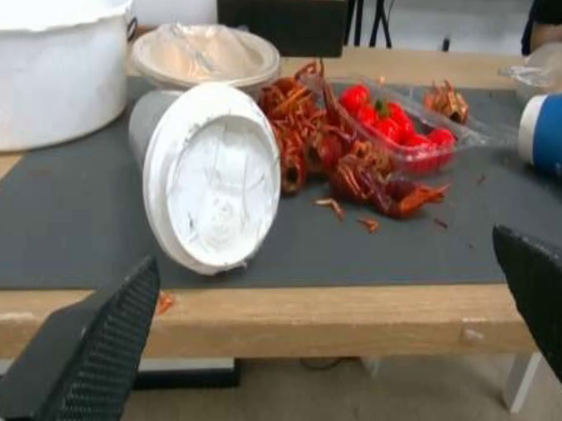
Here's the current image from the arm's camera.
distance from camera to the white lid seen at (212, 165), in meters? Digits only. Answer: 0.273
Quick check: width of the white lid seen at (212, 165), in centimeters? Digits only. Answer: 8.9
